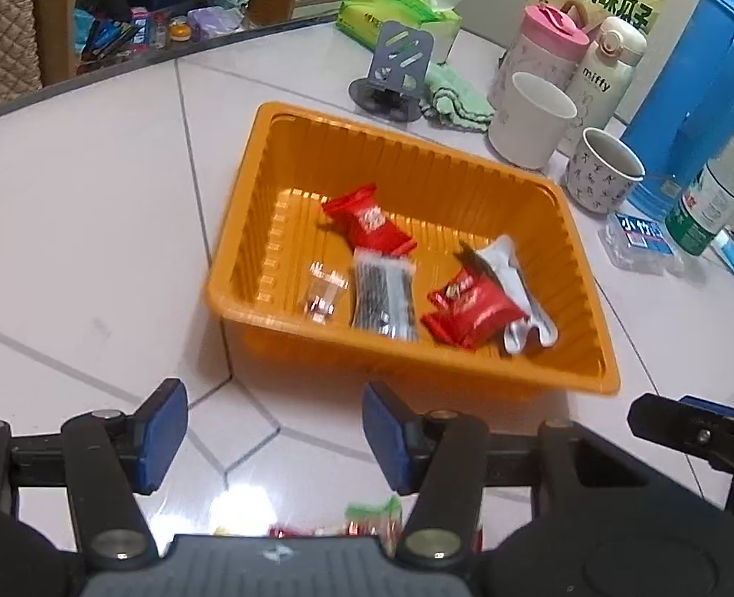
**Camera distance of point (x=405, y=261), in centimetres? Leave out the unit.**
39.9

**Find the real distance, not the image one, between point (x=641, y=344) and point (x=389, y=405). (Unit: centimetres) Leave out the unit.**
43.5

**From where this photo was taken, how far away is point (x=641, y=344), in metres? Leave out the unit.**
0.472

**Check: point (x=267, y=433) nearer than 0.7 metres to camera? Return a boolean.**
True

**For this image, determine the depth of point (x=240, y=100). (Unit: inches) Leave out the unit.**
19.8

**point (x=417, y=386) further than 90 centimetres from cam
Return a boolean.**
False

